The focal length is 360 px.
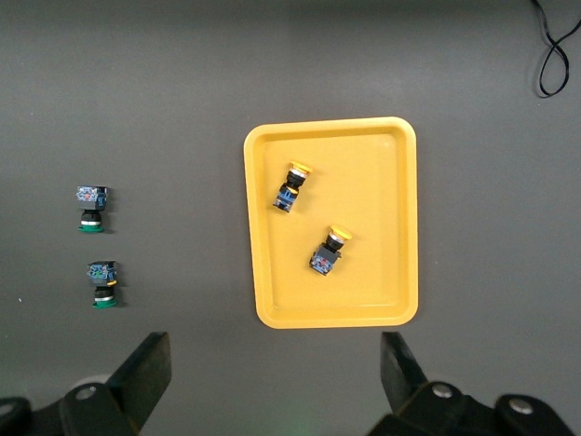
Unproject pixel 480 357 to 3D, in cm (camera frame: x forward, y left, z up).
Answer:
(61.9, -33.1, -24.2)

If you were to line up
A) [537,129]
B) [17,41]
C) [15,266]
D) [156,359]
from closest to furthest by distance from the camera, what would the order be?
[156,359] < [537,129] < [17,41] < [15,266]

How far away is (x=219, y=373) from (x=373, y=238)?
37.5 centimetres

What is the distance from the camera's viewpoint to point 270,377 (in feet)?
2.152

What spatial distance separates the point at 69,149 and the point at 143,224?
181mm

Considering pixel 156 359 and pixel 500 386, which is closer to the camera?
pixel 156 359

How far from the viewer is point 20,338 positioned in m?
0.684

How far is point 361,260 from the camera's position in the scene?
60.7 centimetres

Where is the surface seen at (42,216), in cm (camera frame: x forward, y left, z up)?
(64.3, 44.6, 0.2)

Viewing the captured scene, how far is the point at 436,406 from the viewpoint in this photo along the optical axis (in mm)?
97

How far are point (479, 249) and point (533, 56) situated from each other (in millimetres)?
308

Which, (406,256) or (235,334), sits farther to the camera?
(235,334)

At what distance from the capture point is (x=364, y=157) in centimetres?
58.2

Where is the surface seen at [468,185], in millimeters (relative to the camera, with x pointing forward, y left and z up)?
(578, -288, 52)

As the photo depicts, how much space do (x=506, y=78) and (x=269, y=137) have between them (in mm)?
379

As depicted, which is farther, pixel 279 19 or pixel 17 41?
pixel 17 41

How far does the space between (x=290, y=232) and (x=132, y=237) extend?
0.279 m

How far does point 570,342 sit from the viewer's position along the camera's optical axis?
603 millimetres

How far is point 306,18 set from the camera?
1.836 feet

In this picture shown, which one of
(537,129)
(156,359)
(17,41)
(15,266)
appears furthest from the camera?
(15,266)

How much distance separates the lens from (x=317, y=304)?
62.5cm

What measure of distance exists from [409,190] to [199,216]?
350 mm

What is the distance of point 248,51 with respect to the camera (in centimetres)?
57.4
